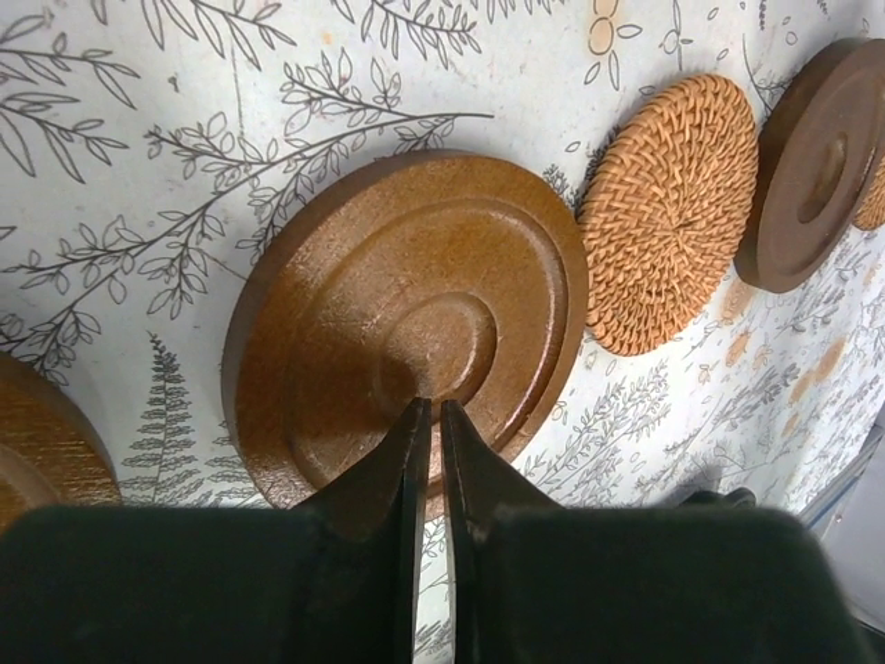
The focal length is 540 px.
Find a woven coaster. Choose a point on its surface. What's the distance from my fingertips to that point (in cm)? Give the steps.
Where the fingertips would meet: at (432, 406), depth ≈ 14.9 cm
Woven coaster: at (668, 201), depth ≈ 18.1 cm
Forward = object depth - fingertip depth = 18.1 - 14.9 = 3.2 cm
Right of the fingertips ≈ 7.9 cm
Down from the fingertips ≈ -6.5 cm
Distance = √(forward² + right² + down²) = √(3.2² + 7.9² + (-6.5)²) = 10.7 cm
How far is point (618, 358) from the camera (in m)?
0.217
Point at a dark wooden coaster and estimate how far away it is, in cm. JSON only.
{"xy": [50, 446], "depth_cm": 9.2}
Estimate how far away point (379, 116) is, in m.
0.115
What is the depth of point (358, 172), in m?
0.115
